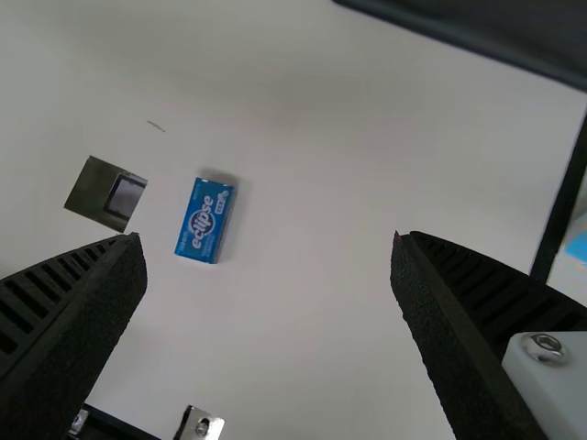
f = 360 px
Q: If the photo were mistakenly rotated 180 degrees and then flipped top-to-bottom, which side of centre would the blue box near x=204, y=220 be on, left or right?
A: right
Q: Is a right pan the correct fix for the blue box near x=204, y=220 being off-centre?
A: no
